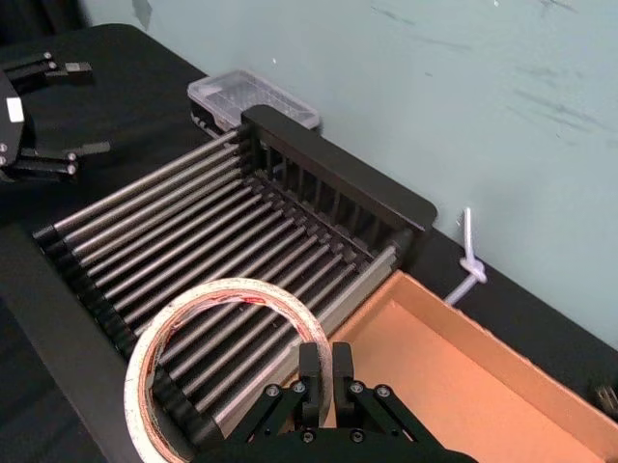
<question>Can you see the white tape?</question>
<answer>Yes.</answer>
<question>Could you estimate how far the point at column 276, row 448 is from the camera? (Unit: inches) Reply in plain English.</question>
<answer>The camera is 4.5 in from the point at column 276, row 448.</answer>
